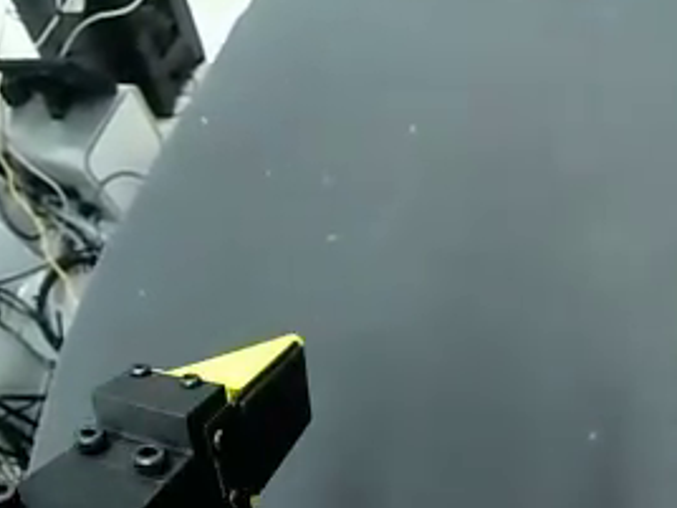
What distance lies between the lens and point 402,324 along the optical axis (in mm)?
259

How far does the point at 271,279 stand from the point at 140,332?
0.266ft

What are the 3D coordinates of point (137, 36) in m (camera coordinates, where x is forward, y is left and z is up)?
(1.199, 0.531, 0.496)

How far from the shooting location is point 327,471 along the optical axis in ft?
0.759

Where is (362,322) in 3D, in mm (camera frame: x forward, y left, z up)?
(263, -11, -33)

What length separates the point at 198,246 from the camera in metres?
0.300

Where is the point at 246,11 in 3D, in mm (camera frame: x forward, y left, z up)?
(406, 85, 191)

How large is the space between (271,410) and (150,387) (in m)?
0.028

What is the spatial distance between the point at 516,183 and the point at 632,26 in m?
0.187

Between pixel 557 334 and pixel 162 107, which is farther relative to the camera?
pixel 162 107

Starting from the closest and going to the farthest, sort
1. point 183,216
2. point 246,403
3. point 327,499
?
point 246,403, point 327,499, point 183,216

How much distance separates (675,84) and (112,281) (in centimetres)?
38.8

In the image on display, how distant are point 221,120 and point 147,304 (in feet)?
0.435

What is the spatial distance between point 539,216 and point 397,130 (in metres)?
0.101

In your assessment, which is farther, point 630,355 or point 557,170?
point 557,170

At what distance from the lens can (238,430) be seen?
9.6 cm

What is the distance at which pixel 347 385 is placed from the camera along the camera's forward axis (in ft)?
0.818

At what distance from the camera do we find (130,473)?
7.3 cm

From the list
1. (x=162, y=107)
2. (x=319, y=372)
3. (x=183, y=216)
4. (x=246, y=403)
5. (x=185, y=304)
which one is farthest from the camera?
(x=162, y=107)

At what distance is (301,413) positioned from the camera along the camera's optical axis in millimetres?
124

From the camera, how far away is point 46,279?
3.405 ft

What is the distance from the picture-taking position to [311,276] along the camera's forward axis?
0.917 ft
